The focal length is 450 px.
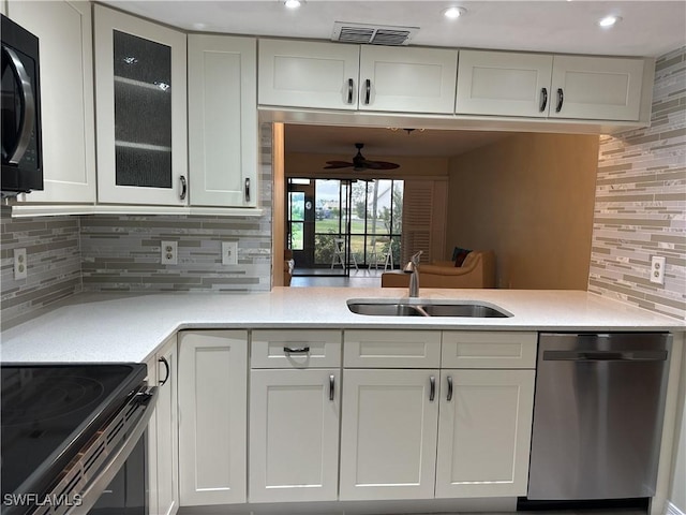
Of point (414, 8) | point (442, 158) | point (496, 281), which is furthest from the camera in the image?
point (442, 158)

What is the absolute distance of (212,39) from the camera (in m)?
1.97

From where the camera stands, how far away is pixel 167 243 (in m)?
2.33

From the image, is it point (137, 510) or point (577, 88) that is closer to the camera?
point (137, 510)

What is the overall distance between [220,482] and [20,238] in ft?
4.12

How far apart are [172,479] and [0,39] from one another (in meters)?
1.57

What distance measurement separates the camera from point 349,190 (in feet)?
29.0

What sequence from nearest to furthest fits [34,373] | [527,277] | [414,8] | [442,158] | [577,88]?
[34,373], [414,8], [577,88], [527,277], [442,158]

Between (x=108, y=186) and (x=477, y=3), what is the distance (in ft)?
5.09

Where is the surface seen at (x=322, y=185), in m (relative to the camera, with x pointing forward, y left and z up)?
(8.73, 0.40, 1.39)

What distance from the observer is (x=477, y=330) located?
1907 millimetres

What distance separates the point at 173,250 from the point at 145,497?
1.23 metres

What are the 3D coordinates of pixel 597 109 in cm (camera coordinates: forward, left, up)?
(213, -119, 69)

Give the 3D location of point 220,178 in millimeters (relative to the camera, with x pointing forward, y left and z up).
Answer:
(2033, 550, 353)

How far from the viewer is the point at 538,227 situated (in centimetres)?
468

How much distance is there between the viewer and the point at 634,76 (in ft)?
6.98

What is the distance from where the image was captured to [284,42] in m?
1.99

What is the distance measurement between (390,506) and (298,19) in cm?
212

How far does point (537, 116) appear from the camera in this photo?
211cm

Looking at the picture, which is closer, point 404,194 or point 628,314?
point 628,314

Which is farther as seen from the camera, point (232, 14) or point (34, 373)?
point (232, 14)

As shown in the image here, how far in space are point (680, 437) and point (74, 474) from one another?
7.63 ft

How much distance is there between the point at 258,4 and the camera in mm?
1708
